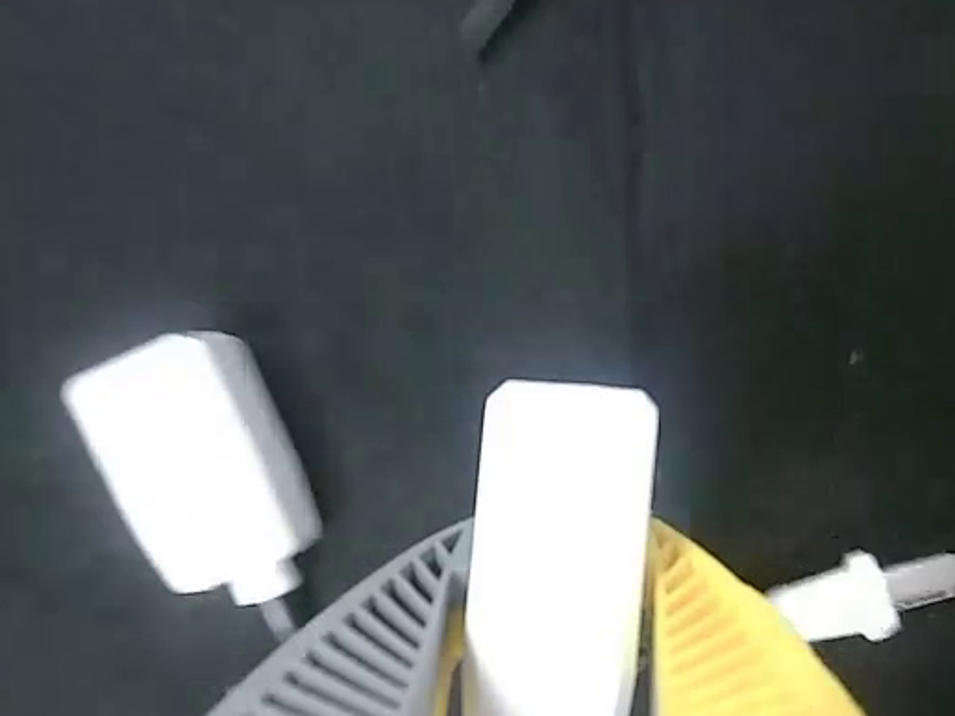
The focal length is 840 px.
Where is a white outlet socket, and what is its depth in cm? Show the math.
Location: (563, 465)
Endpoints: (465, 614), (640, 628)
Span in the image = sqrt((640 - 465)^2 + (628 - 614)^2) = 176 px
Physical span: about 2.3 cm
Distance from the camera = focal length * physical span / span in the image = 840 * 2.3 / 176 = 11.0 cm
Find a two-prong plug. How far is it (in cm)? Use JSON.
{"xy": [187, 461], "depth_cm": 16.2}
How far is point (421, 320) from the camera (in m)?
0.173
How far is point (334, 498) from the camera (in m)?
0.180
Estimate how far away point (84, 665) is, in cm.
19.2
